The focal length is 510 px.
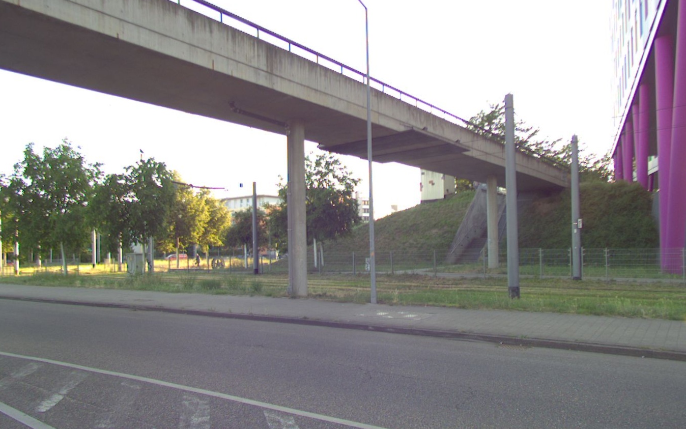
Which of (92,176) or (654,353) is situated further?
(92,176)

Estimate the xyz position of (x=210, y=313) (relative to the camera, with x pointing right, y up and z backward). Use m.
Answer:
(-3.52, -2.54, -13.12)

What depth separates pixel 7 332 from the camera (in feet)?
32.4

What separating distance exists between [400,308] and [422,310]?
25.4 inches

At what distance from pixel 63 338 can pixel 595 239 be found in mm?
31989

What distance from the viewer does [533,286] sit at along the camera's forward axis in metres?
22.2

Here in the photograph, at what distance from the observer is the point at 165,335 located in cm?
972

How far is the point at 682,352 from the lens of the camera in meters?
7.74

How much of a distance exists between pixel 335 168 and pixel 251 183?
5.85 m

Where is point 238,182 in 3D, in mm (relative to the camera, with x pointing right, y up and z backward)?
(-6558, 1947, -31567)

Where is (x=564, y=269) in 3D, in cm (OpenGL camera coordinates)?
(1160, -283, -2745)

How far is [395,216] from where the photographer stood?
1850 inches

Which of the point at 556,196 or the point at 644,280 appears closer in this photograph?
the point at 644,280

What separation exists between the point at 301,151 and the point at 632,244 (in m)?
23.9

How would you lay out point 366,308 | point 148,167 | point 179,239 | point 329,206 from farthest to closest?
point 179,239, point 329,206, point 148,167, point 366,308

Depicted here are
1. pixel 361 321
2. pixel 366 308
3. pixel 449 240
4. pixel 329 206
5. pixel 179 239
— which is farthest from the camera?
pixel 179 239

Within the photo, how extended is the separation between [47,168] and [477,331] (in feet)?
84.1

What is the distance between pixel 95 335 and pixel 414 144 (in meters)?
15.8

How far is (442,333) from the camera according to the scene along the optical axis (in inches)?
384

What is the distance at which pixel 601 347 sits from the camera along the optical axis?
8261 mm

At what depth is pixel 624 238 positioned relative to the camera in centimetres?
3197

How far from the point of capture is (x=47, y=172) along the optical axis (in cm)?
2607

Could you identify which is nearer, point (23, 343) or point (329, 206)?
point (23, 343)
